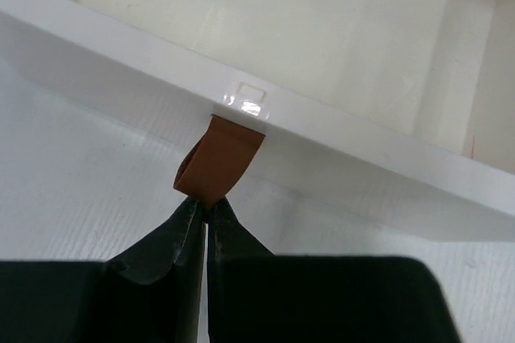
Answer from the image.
Query: Distance the end effector must still advance to draw even with the drawer at 365,49? A rough figure will do.
Result: 10 centimeters
Query: Does the drawer at 365,49 lie left or right of the jaws?
Result: right
